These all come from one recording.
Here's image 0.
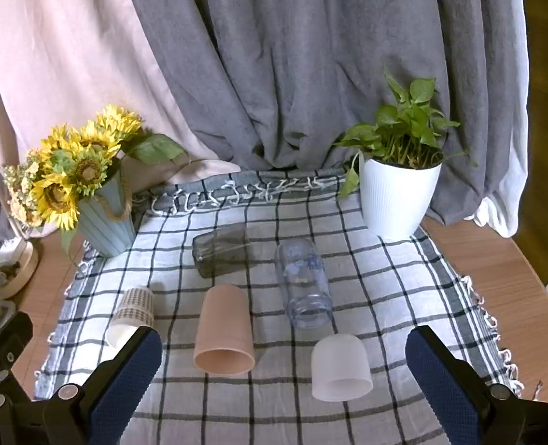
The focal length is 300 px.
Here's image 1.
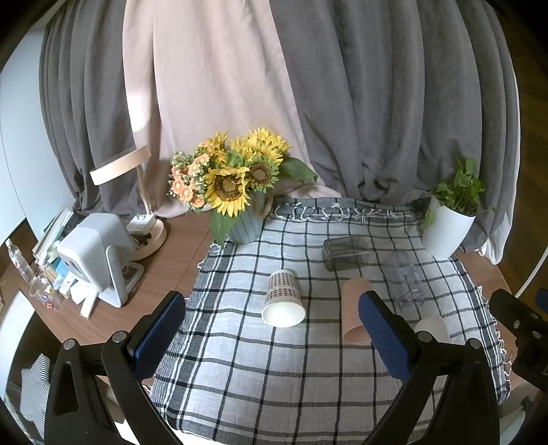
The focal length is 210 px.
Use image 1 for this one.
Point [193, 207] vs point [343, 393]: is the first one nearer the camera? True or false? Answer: False.
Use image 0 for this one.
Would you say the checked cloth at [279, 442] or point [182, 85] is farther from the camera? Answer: point [182, 85]
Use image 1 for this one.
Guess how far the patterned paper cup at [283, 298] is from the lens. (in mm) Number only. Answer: 326
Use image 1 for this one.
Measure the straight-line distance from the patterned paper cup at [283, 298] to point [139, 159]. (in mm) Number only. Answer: 440
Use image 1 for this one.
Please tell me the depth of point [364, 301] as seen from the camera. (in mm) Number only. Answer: 99
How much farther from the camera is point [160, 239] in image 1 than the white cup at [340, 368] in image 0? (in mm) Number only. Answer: 277
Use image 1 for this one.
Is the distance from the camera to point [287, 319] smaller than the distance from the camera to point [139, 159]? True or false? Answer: True.
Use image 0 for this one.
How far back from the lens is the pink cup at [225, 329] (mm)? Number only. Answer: 325
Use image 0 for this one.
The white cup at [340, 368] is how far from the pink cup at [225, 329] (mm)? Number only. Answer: 137
